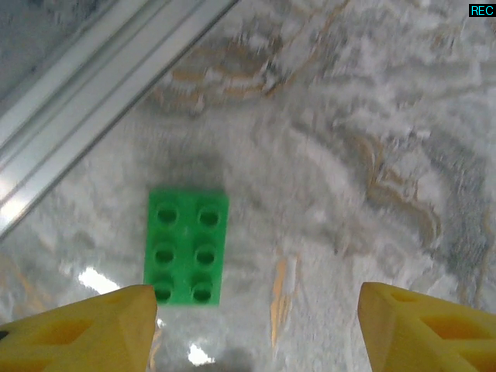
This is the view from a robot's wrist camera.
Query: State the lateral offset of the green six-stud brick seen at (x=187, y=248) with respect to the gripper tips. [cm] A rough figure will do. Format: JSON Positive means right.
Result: {"right_cm": -3}
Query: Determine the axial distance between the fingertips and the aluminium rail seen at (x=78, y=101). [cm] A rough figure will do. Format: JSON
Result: {"value_cm": 7}
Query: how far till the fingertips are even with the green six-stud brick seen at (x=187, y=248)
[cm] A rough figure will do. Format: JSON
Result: {"value_cm": 3}
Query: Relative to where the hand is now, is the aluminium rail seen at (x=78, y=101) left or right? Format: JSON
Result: {"value": "left"}
